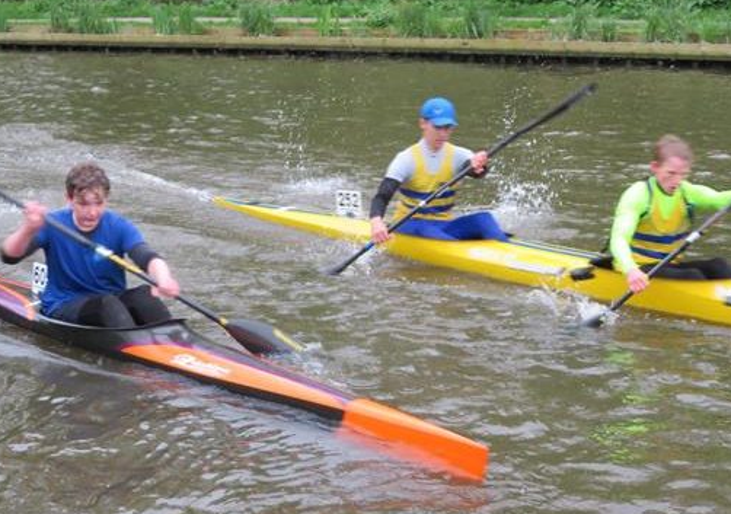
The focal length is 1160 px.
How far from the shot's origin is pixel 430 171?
9.32 metres

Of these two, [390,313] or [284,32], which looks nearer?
[390,313]

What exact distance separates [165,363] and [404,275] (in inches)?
112

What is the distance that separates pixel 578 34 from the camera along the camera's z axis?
2021 cm

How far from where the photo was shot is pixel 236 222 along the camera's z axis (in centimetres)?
1062

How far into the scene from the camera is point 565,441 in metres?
5.93

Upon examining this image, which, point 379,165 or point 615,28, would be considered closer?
point 379,165

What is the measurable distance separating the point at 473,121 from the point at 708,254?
627 centimetres

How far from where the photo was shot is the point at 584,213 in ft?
34.5

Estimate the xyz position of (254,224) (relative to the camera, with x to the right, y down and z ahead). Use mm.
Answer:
(-1014, -294, 10524)

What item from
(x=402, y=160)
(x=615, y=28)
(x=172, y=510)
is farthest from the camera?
(x=615, y=28)

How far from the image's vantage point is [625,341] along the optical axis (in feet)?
24.3

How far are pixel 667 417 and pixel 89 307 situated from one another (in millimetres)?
3391

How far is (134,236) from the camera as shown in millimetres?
6976

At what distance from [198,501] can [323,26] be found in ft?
60.3

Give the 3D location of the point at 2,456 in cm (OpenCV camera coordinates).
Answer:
(-182, 99, 583)

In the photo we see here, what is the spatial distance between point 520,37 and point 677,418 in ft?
50.3

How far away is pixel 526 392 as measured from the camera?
6.56m

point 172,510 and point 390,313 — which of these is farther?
point 390,313

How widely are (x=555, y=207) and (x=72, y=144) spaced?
6.57 m

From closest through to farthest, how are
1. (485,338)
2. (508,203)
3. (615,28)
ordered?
1. (485,338)
2. (508,203)
3. (615,28)

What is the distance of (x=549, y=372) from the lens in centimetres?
688

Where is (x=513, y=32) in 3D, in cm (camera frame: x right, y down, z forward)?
(269, -408, 2091)
